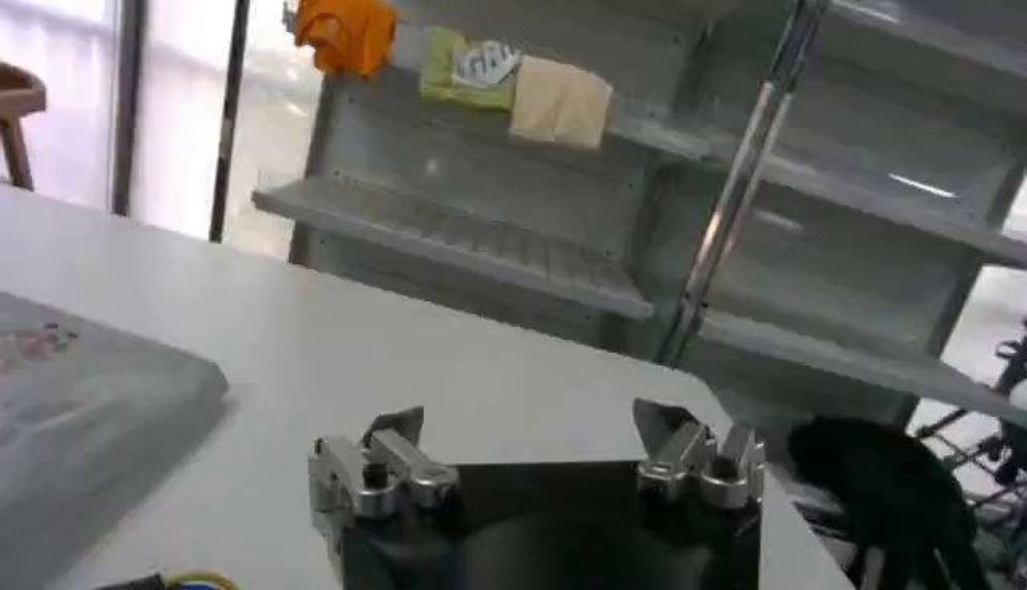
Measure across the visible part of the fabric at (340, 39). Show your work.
Actual span ≈ 19.4 cm
Edges: (296, 39), (392, 39)
Span in the image = 392 − 296 = 96 px
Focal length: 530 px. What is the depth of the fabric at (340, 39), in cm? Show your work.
Depth = focal length × actual span ÷ span in the image = 530 × 19.4 ÷ 96 = 107.1 cm
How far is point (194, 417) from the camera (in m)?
0.325
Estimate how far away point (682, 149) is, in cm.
112.6
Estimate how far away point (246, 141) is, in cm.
166.8
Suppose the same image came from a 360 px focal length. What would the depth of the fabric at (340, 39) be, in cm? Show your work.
Depth = focal length × actual span ÷ span in the image = 360 × 19.4 ÷ 96 = 72.7 cm
